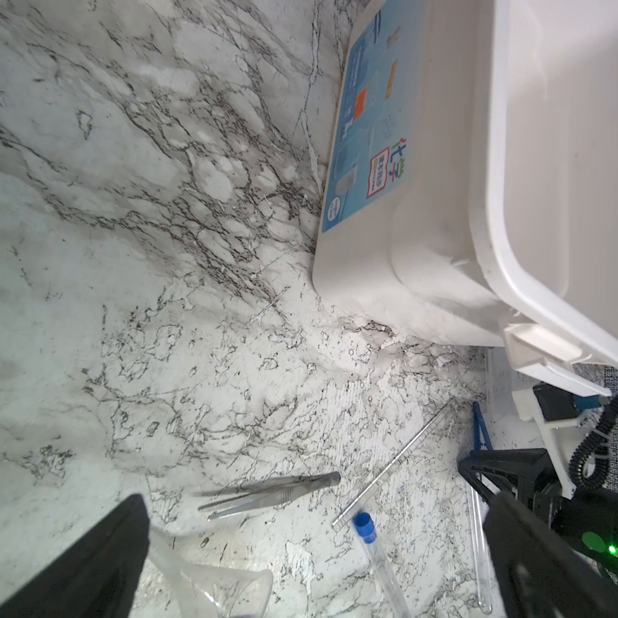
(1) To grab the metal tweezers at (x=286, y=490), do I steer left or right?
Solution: left
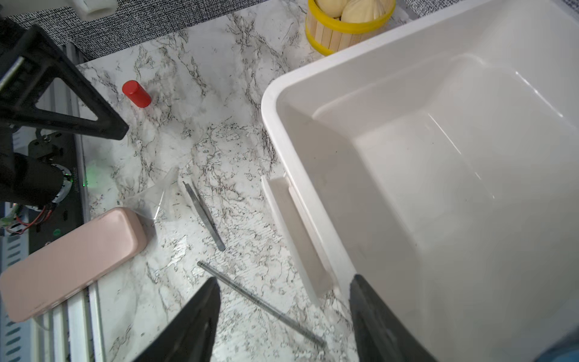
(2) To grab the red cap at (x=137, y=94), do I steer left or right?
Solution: left
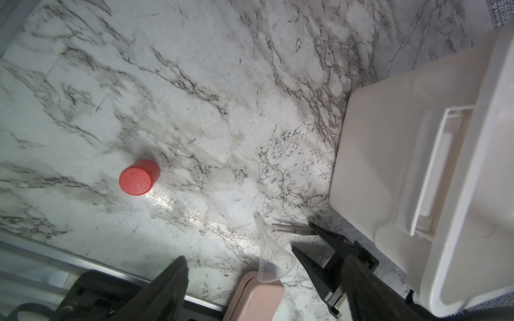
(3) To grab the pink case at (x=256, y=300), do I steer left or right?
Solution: left
